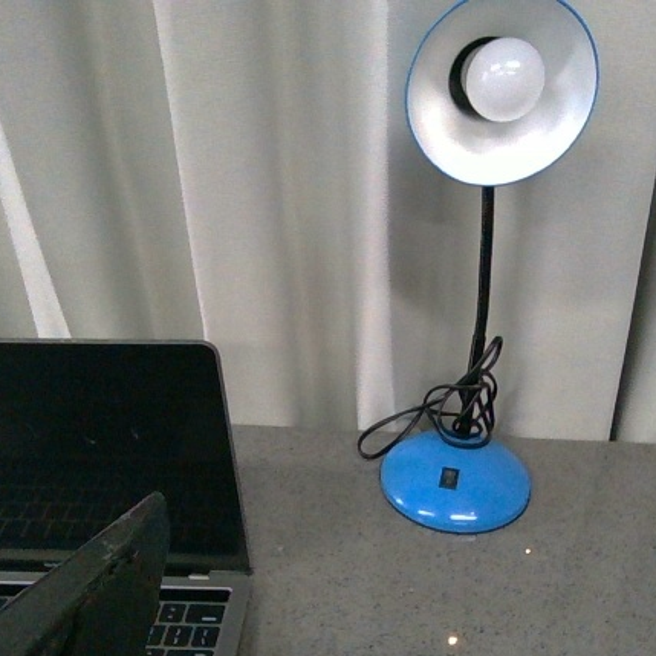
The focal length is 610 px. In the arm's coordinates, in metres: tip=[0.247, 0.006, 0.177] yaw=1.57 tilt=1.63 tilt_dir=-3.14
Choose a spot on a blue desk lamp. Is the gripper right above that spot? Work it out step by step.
Blue desk lamp: at (500, 98)
Going straight down, the gripper lands: below the image
Gap right in the image ≈ 0.080 m
Gap up in the image ≈ 0.332 m
Image right, in the arm's axes = (cos(yaw), sin(yaw)) = (cos(1.57), sin(1.57)) = (0.001, 1.000)
Image up, in the arm's axes = (-sin(yaw), cos(yaw)) = (-1.000, 0.001)
Move = gap right × image right + gap up × image up = 0.080 × (0.001, 1.000) + 0.332 × (-1.000, 0.001) = (-0.332, 0.080) m
Goal = tip + move = (0.247, 0.006) + (-0.332, 0.080) = (-0.085, 0.086) m
Distance to move = √((-0.332)² + 0.080²) = 0.342 m
Lined up (within 0.02 m)? 0.342 ≥ 0.02, so no
